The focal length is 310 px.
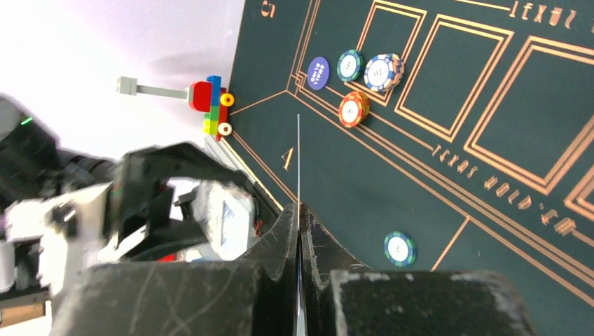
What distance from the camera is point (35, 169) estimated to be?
0.817ft

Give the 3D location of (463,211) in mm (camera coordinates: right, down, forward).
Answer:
(162, 40, 304)

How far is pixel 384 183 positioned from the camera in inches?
14.81

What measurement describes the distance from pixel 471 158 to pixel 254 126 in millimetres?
416

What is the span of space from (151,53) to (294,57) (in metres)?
0.33

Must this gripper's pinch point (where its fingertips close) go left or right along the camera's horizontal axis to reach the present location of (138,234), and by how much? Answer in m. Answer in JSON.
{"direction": "left", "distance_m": 0.149}

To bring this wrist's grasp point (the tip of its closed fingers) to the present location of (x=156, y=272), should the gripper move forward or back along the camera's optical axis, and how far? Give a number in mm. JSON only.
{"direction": "back", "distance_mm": 115}

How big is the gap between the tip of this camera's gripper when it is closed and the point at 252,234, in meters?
0.12

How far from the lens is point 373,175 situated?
0.39 metres

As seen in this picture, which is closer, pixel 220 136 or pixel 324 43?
pixel 324 43

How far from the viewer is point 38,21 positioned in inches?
19.72

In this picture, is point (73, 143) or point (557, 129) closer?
point (557, 129)

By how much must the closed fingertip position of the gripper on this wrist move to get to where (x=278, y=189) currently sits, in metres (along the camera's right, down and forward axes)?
(-0.043, 0.005, 0.413)

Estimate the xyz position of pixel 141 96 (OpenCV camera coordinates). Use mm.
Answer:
(-349, -164, 653)

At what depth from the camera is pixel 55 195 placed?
0.898 ft

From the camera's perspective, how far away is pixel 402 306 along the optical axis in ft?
0.10

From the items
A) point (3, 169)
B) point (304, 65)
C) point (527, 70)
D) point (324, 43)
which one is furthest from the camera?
point (304, 65)

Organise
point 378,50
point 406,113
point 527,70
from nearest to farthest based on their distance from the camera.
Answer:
point 527,70 < point 406,113 < point 378,50

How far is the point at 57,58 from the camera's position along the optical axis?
1.773 ft

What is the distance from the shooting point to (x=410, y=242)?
348 millimetres

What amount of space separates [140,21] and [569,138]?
676mm

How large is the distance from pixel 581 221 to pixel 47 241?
1.276ft

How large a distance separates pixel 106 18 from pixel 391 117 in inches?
21.35

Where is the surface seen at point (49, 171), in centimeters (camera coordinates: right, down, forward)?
(-22.2, 0.0, 26.4)

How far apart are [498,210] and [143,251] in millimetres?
334

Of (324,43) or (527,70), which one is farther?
(324,43)

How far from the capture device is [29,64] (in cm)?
52.4
